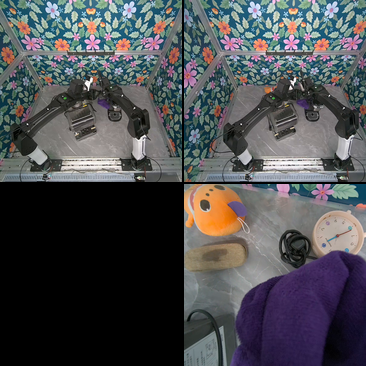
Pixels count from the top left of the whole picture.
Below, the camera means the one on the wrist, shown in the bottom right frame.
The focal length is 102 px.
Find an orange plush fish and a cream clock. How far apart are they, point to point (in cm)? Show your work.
Orange plush fish: pixel (212, 210), depth ≈ 21.4 cm
Cream clock: pixel (337, 232), depth ≈ 26.6 cm
Gap across the image ≈ 29.2 cm
Depth gap = 26.6 − 21.4 = 5.2 cm
Straight-line distance = √(gap across the image² + depth gap²) = √(29.2² + 5.2²) = 29.7 cm
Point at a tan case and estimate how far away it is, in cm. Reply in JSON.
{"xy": [215, 257], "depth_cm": 26.2}
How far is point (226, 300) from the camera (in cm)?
28.2
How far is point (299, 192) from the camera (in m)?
0.32
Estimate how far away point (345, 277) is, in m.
0.07
